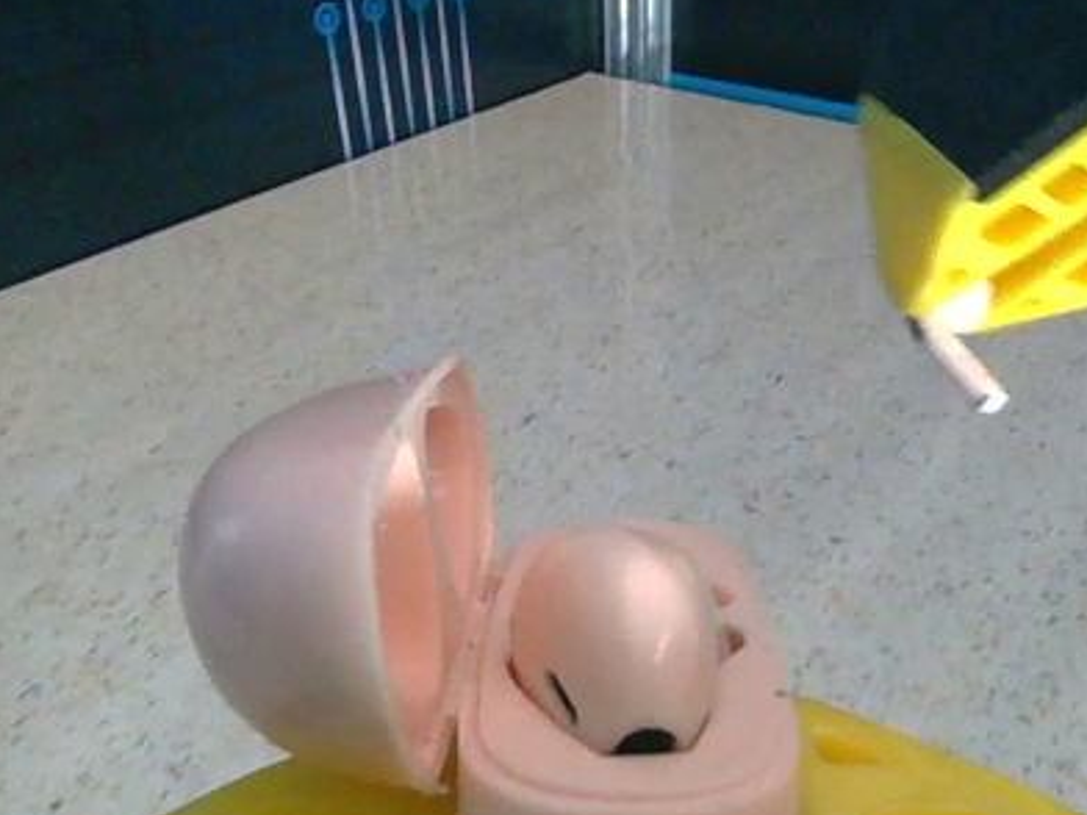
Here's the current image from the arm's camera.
> right or left: where does the pink charging case at (348, 591) have to go to get to the pale earbud at (619, 647)?
Right
> Would the pale earbud at (619, 647) turn out narrow enough for fingers spreading to 0.03 meters? Yes or no?
Yes
